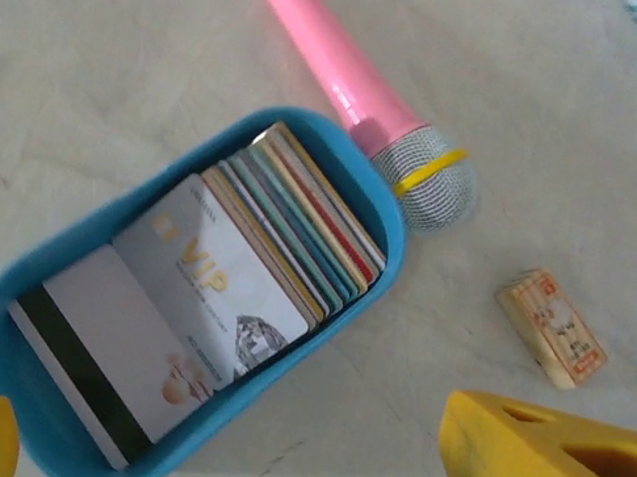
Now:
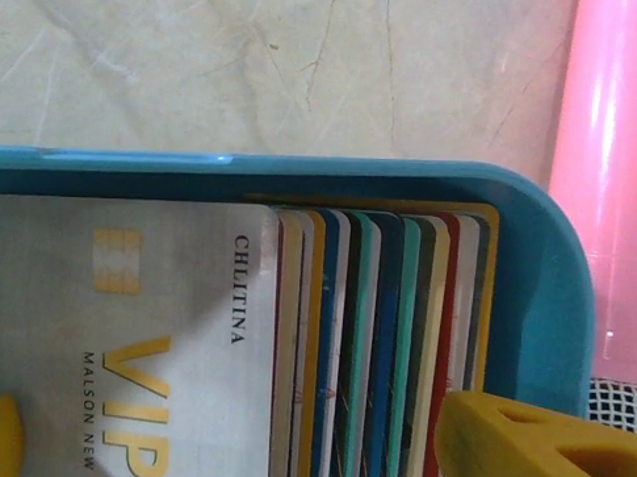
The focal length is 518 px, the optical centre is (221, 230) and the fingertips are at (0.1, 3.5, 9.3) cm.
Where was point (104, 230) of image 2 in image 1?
[153, 221]
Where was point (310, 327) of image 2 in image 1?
[237, 201]
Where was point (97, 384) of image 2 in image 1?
[186, 270]
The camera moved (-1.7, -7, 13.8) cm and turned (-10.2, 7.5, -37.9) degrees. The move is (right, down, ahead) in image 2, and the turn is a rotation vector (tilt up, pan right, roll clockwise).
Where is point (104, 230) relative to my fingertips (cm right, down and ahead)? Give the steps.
Same point in image 1: (153, 221)
Lens distortion: small
Without the rotation = (153, 221) rotated by (10.2, -7.5, 37.9) degrees = (136, 68)
Disparity in y = 68 - 230 = -162 px
Pixels from centre = 68 - 230 = -162 px
Depth = (focal length * move down - pixels from centre * move ahead) / disparity = (518 * (-7) - (-162) * 13.8) / (-162) = (-3626 - (-2235.6)) / (-162) = -1390.4 / (-162) = 8.6 cm
Right of the camera = (x - centre x) * depth / focal length = (104 - 221) * 8.6 / 518 = -1.9 cm
Down from the camera = (y - centre y) * depth / focal length = (230 - 230) * 8.6 / 518 = 0.0 cm
Offset = (right, down, depth) - fingertips = (-1.9, 0.0, 8.6) - (0.1, 3.5, 9.3) = (-2.0, -3.5, -0.7) cm
Is that point where the fingertips would close? no
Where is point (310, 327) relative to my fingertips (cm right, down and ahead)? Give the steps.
Same point in image 1: (237, 201)
Lens distortion: small
Without the rotation = (237, 201) rotated by (10.2, -7.5, 37.9) degrees = (218, 108)
Disparity in y = 108 - 327 = -219 px
Pixels from centre = 108 - 230 = -122 px
Depth = (focal length * move down - pixels from centre * move ahead) / disparity = (518 * (-7) - (-122) * 13.8) / (-219) = (-3626 - (-1683.6)) / (-219) = -1942.4 / (-219) = 8.9 cm
Right of the camera = (x - centre x) * depth / focal length = (310 - 221) * 8.9 / 518 = 1.5 cm
Down from the camera = (y - centre y) * depth / focal length = (327 - 230) * 8.9 / 518 = 1.7 cm
Offset = (right, down, depth) - fingertips = (1.5, 1.7, 8.9) - (0.1, 3.5, 9.3) = (1.4, -1.8, -0.4) cm
Is that point where the fingertips would close? maybe
